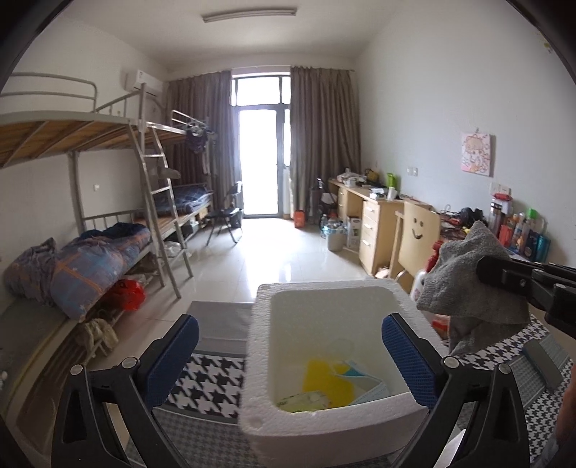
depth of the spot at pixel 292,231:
3.29 meters
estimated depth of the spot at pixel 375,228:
1.83 meters
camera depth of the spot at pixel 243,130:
3.34 meters
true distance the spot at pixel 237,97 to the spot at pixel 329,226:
2.80 meters
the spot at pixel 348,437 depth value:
0.11 meters
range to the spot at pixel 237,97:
3.12 meters
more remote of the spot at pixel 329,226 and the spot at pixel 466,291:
the spot at pixel 329,226
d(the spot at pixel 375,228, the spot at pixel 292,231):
1.62 meters
